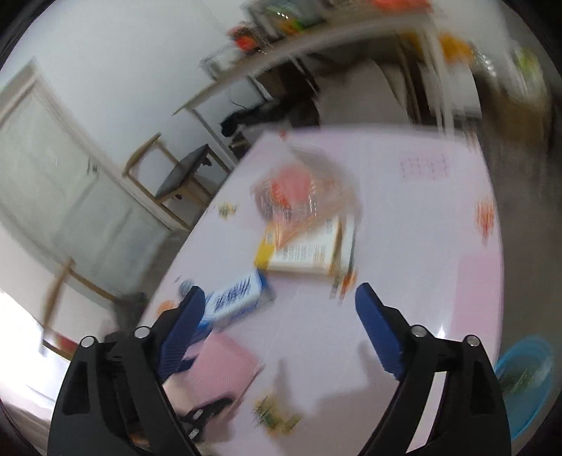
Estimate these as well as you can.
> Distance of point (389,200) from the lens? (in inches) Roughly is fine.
roughly 11 in
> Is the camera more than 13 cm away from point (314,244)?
yes
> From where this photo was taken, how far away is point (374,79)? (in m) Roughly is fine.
roughly 0.83 m
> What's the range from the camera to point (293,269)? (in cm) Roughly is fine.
roughly 27 cm
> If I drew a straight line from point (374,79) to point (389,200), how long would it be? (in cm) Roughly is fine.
roughly 98 cm
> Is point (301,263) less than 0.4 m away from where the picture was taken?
yes
